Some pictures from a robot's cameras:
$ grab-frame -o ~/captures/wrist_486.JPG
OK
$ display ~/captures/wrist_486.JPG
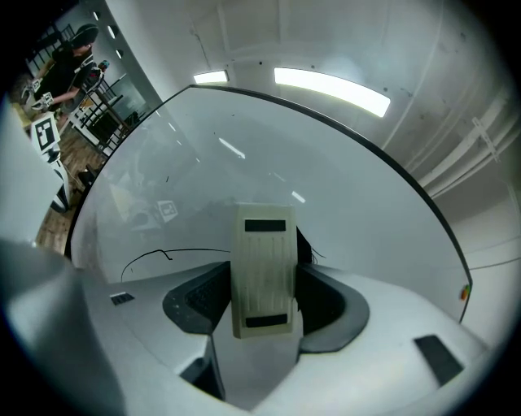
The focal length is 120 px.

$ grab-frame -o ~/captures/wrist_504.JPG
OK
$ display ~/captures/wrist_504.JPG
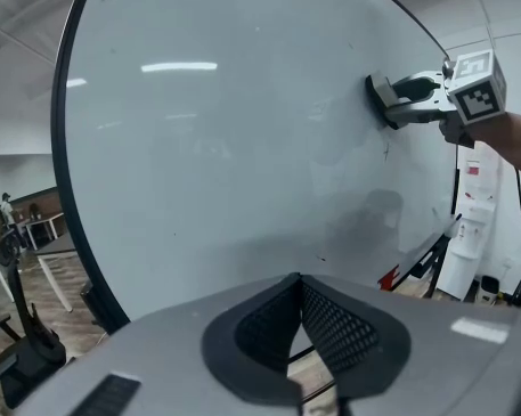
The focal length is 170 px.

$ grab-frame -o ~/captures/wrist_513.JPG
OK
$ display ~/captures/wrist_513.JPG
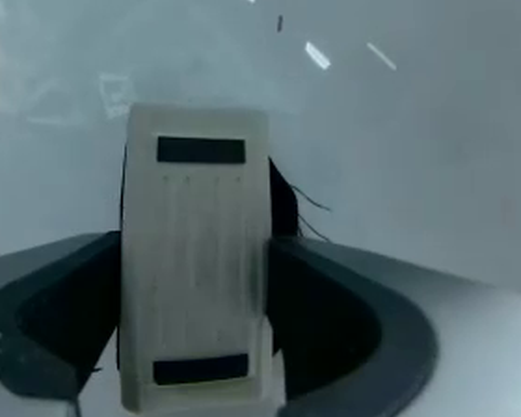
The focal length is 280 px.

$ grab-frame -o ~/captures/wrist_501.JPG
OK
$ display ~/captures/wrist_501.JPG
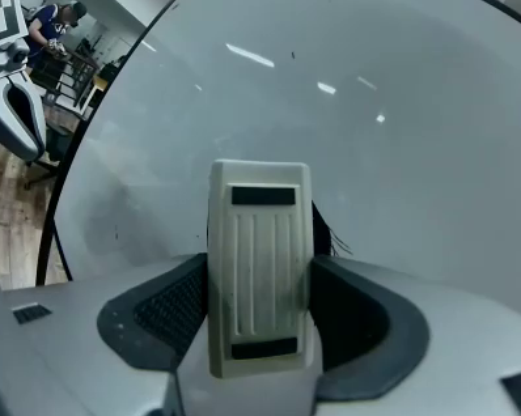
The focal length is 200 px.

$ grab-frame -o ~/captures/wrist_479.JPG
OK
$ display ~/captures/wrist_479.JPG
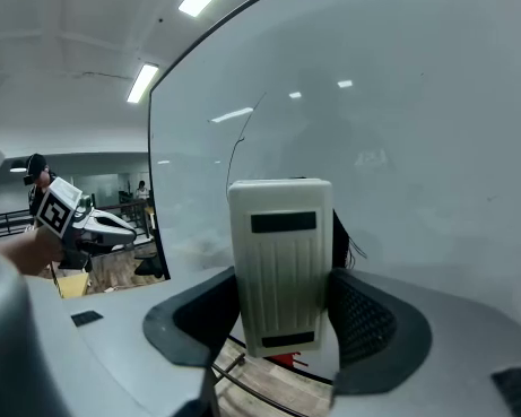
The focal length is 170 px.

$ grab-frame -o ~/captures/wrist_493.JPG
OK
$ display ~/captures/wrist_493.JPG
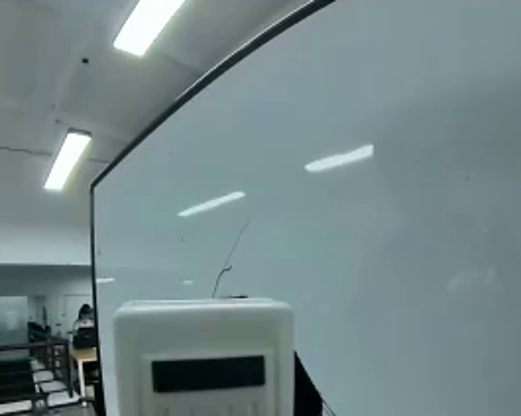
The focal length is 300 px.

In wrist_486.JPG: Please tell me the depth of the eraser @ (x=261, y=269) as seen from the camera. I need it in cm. 8.6 cm
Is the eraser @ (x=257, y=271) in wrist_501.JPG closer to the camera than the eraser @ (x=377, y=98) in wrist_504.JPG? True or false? True
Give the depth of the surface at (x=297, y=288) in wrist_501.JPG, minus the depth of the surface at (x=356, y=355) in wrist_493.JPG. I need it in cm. -16.8 cm
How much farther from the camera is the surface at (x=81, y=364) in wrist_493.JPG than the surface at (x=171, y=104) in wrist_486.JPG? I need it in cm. 324.2 cm
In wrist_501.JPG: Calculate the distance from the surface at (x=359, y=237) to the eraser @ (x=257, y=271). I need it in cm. 11.9 cm
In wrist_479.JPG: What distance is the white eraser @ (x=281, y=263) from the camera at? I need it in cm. 8.6 cm
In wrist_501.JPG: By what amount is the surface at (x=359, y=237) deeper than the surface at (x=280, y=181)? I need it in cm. 7.0 cm
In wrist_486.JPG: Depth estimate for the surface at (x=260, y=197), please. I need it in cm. 15.0 cm
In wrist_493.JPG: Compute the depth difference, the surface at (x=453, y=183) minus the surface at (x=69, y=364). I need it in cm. -337.4 cm
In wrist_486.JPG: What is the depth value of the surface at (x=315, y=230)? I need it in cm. 13.1 cm
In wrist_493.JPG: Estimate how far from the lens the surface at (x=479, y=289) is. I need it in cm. 23.6 cm
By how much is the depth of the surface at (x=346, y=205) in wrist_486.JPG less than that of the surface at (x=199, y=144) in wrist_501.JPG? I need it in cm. 11.0 cm
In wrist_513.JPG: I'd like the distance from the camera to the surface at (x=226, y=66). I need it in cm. 13.8 cm
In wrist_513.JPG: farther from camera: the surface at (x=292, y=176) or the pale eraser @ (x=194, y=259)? The surface at (x=292, y=176)
